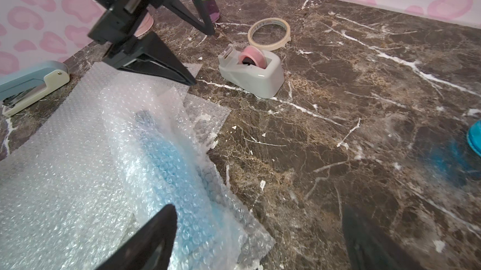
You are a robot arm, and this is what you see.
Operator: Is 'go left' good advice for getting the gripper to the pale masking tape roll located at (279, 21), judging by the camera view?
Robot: no
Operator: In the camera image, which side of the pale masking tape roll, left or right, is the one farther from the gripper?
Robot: right
